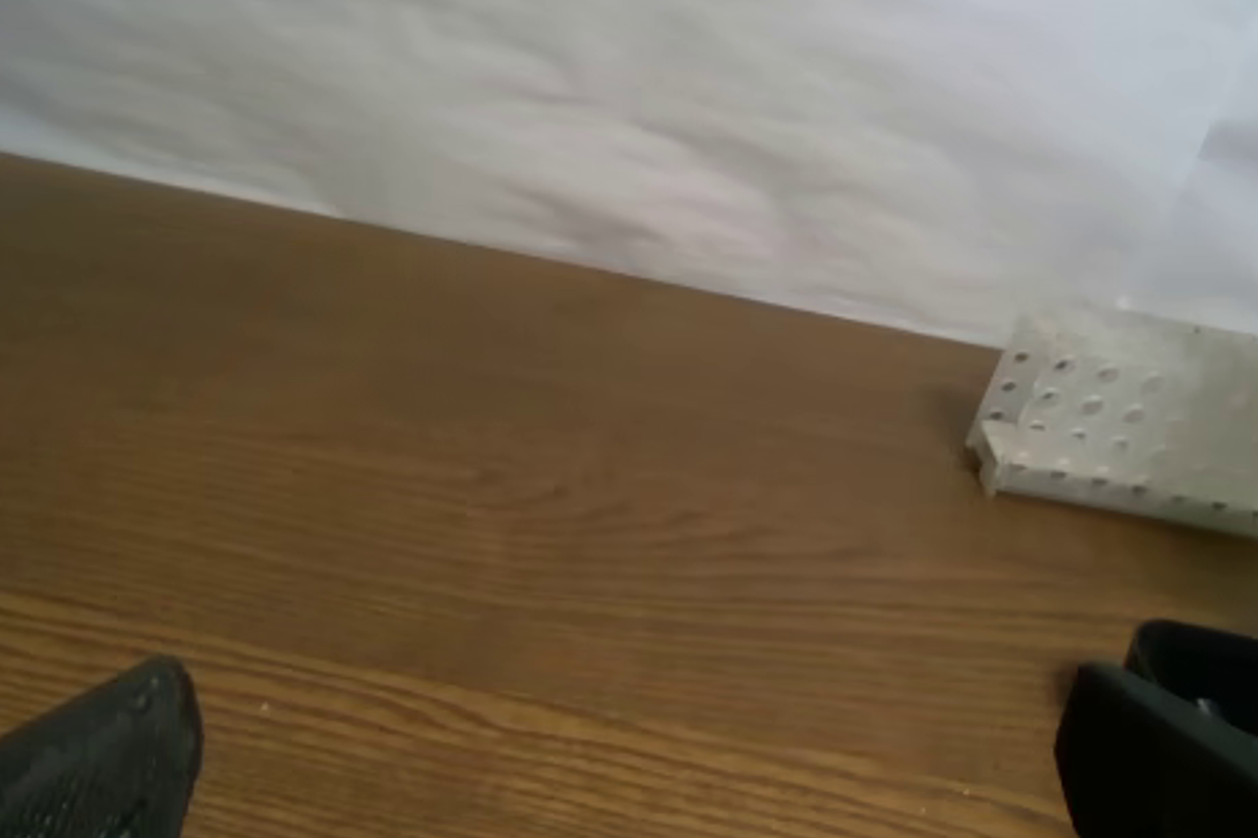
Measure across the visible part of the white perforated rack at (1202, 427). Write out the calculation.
Physical size ≈ 10.3 cm
Edges: (1170, 520), (1205, 329)
Size in the image = √((1205 - 1170)² + (520 - 329)²) = 194 px
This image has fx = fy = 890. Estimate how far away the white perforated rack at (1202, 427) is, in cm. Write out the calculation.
Distance = focal length · physical size / size in the image = 890 · 10.3 / 194 = 47.3 cm
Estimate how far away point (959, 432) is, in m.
0.53
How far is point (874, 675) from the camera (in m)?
0.35
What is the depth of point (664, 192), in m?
0.60
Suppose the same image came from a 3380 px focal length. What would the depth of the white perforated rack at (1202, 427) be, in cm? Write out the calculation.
Distance = focal length · physical size / size in the image = 3380 · 10.3 / 194 = 179.5 cm
